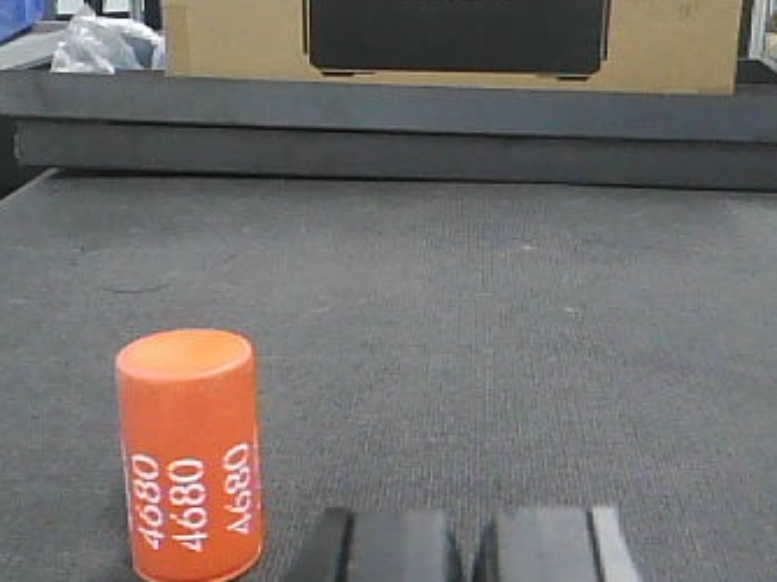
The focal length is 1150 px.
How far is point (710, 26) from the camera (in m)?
0.92
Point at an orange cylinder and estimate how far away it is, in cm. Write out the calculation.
Pixel: (187, 382)
Endpoints: (124, 462), (256, 455)
Apparent size = sqrt((256 - 124)^2 + (462 - 455)^2) = 132 px
Actual size ≈ 4.4 cm
Depth = focal length * actual size / apparent size = 1150 * 4.4 / 132 = 38.3 cm
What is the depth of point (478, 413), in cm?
53.0
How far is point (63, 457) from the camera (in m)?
0.49
